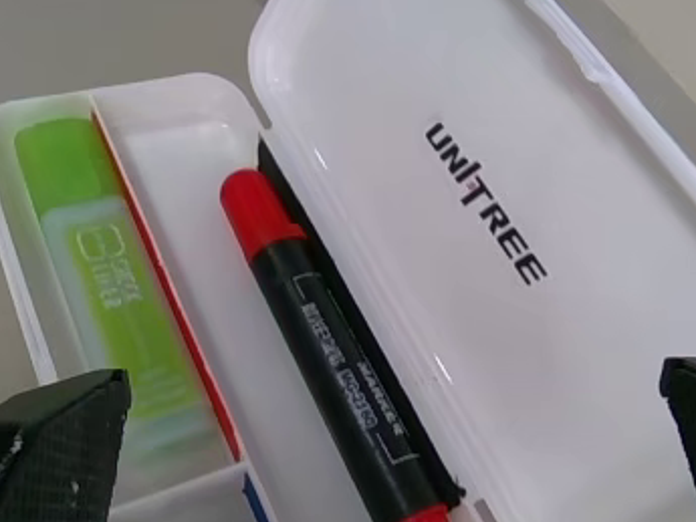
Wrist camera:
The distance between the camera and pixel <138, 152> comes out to 0.285 m.
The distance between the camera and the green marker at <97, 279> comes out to 0.230 m.
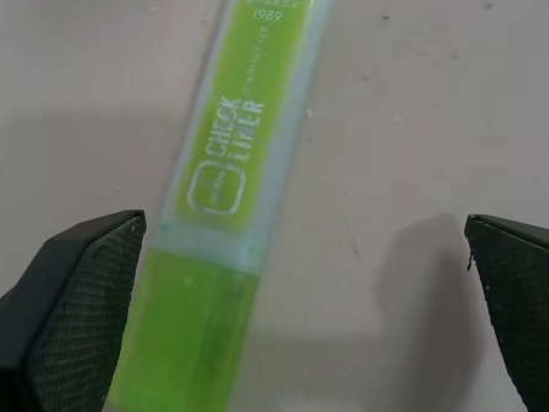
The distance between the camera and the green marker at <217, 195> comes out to 0.107 m.
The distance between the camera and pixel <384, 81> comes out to 0.123 m.
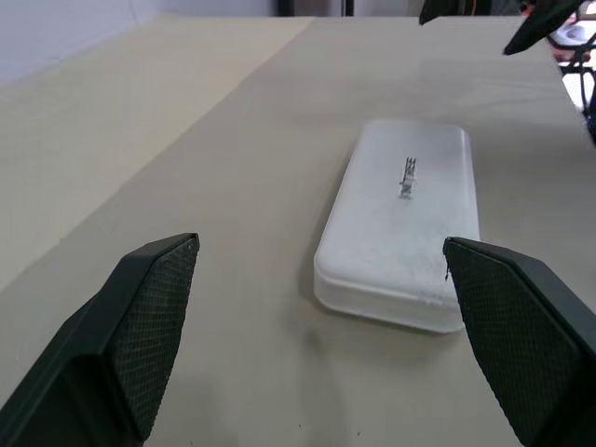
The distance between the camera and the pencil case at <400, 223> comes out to 0.211 m.
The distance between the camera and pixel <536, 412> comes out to 0.064 m.
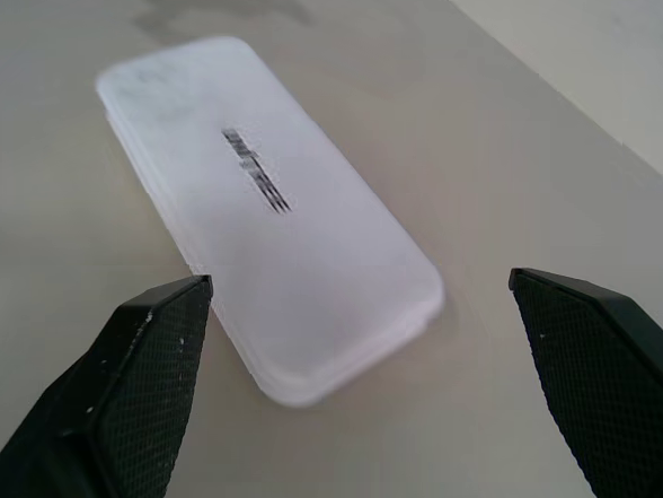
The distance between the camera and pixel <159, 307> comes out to 0.074 m.
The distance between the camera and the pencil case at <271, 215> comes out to 0.215 m.
